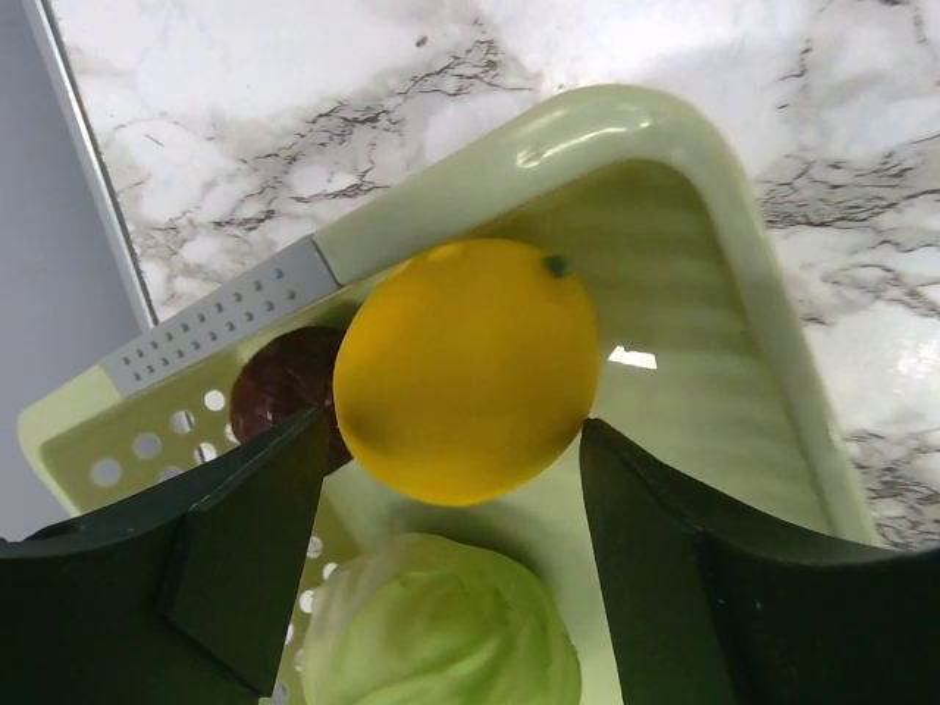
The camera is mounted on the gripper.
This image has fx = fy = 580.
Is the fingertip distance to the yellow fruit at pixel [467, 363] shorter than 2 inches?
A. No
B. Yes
B. Yes

